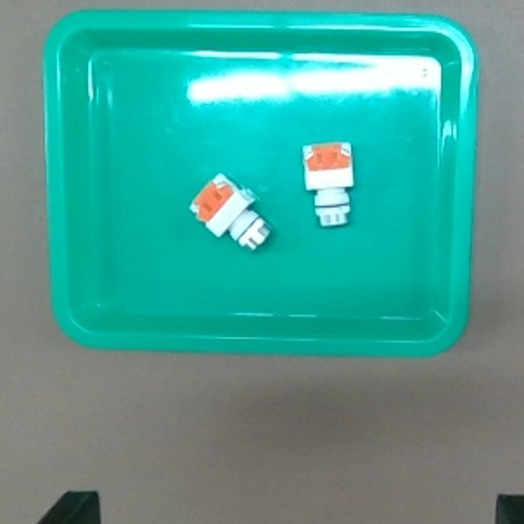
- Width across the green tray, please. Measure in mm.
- 331mm or so.
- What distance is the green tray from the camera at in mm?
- Its depth is about 541mm.
